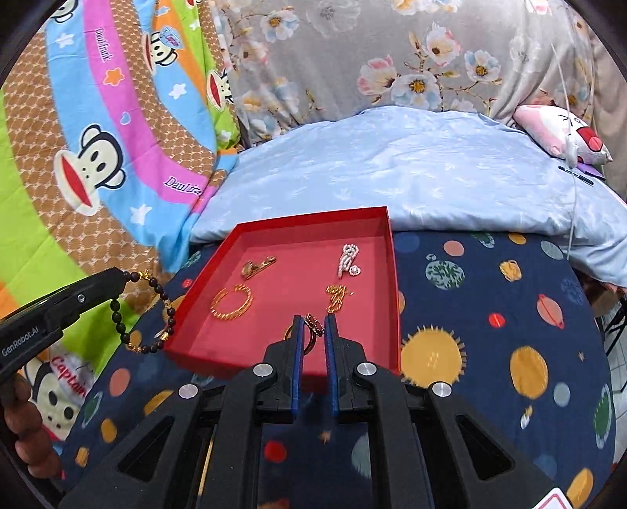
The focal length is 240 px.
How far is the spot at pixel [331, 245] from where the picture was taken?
Around 35.9cm

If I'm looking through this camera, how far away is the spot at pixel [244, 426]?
Around 5.3cm

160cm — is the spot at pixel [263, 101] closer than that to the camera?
Yes

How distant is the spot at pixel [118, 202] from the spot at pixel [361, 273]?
Around 52.2cm

